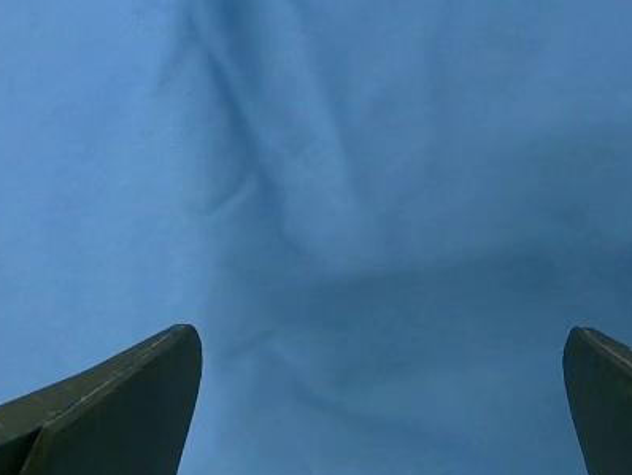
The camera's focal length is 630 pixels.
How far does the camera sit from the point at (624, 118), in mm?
212
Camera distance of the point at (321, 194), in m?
0.233
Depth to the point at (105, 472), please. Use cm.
10.3
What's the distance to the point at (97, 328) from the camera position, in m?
0.235
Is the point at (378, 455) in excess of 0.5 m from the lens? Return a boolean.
False
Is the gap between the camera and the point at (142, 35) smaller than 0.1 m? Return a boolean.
False
